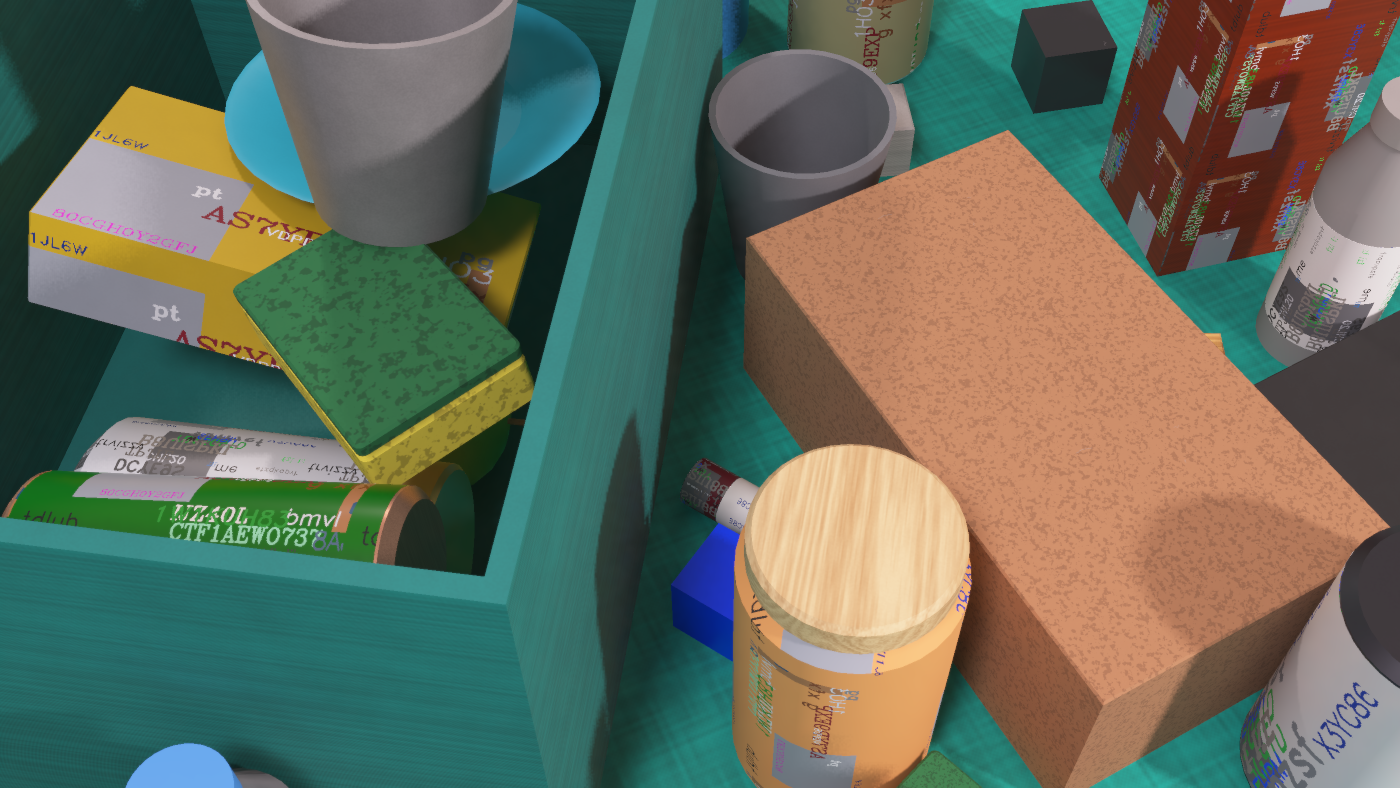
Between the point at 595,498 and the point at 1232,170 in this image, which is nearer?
the point at 595,498

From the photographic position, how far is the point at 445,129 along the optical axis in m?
0.492

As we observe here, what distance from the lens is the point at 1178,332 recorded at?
0.574 meters

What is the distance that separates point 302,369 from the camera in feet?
1.638

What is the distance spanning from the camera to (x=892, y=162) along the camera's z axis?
2.418ft

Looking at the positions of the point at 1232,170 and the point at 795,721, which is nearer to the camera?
the point at 795,721

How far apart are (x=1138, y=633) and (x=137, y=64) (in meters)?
0.486

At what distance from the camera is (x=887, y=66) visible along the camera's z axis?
769mm

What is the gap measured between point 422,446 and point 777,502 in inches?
4.66

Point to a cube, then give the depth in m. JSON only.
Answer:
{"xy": [1063, 56], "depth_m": 0.743}

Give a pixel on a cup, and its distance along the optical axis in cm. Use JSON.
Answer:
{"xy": [797, 135], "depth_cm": 69.5}

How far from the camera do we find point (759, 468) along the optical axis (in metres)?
0.643

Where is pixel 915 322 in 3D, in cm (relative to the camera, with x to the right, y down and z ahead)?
(8.2, -2.7, 57.8)

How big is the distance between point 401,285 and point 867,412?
0.579 feet

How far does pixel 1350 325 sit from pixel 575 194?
356 millimetres

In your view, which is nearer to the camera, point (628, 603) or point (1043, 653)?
point (1043, 653)

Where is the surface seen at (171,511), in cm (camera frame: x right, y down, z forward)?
(-16.3, 3.6, 46.8)

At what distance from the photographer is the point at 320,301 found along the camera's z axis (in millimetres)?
518

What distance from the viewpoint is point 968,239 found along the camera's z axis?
23.76 inches
